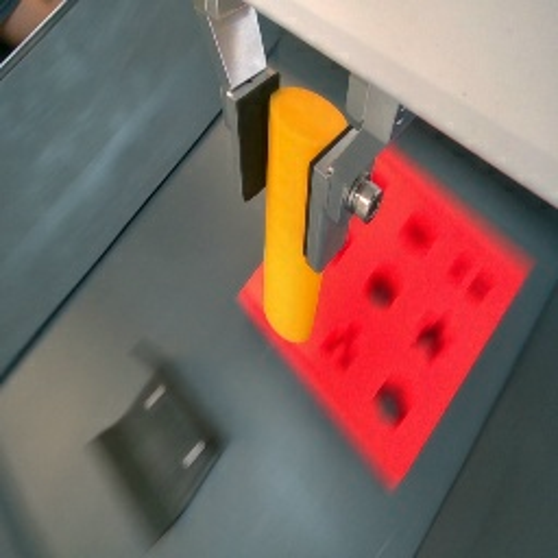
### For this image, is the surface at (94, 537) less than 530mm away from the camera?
Yes

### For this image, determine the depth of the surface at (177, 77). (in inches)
20.5in from the camera.

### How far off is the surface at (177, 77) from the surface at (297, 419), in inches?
I'd say 16.4in.

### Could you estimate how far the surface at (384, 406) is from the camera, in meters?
Approximately 0.371m.

